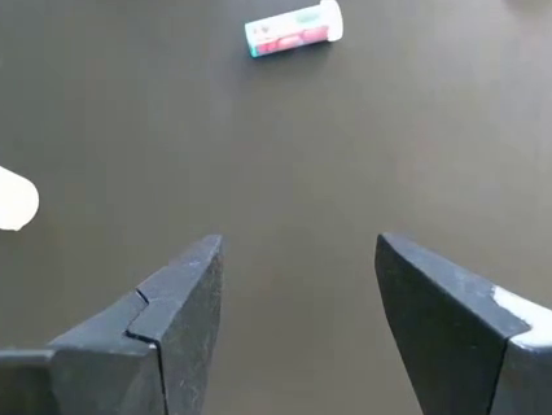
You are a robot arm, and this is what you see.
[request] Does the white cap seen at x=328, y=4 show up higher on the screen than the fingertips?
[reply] Yes
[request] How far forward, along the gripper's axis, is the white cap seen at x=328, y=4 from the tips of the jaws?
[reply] About 21 cm
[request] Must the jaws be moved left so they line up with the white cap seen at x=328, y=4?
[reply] No
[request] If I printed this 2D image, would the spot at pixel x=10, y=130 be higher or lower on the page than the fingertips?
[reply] Higher
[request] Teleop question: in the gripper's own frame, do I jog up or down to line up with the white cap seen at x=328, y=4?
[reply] Up
